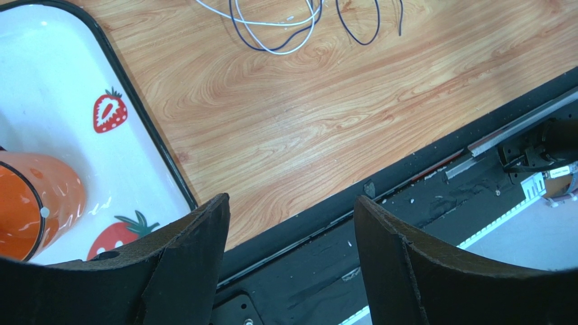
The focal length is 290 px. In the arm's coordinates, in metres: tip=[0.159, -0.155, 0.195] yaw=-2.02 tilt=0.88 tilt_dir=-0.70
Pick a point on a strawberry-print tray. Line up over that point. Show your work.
Strawberry-print tray: at (75, 118)
Going straight down, the gripper lands at: (243, 176)
Gap right in the picture ~ -0.161 m
Gap up in the picture ~ 0.057 m
Picture right, in the arm's axes = (cos(yaw), sin(yaw)) = (cos(-2.02), sin(-2.02)) = (-0.434, -0.901)
Picture up, in the arm's axes = (-sin(yaw), cos(yaw)) = (0.901, -0.434)
Move = gap right * picture right + gap up * picture up = -0.161 * (-0.434, -0.901) + 0.057 * (0.901, -0.434) = (0.121, 0.120) m
New position = tip + move = (0.159, -0.155) + (0.121, 0.120) = (0.280, -0.035) m
Length of the move = sqrt(0.121**2 + 0.120**2) = 0.170 m
Lined up to begin with (within 0.02 m)? 0.170 >= 0.02, so no
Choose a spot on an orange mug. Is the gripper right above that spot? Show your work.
Orange mug: at (43, 195)
Going straight down, the gripper lands at: (243, 176)
Gap right in the picture ~ -0.151 m
Gap up in the picture ~ -0.006 m
Picture right, in the arm's axes = (cos(yaw), sin(yaw)) = (cos(-2.02), sin(-2.02)) = (-0.434, -0.901)
Picture up, in the arm's axes = (-sin(yaw), cos(yaw)) = (0.901, -0.434)
Move = gap right * picture right + gap up * picture up = -0.151 * (-0.434, -0.901) + (-0.006) * (0.901, -0.434) = (0.060, 0.139) m
New position = tip + move = (0.159, -0.155) + (0.060, 0.139) = (0.219, -0.016) m
Length of the move = sqrt(0.060**2 + 0.139**2) = 0.151 m
Lined up (within 0.02 m)? 0.151 >= 0.02, so no
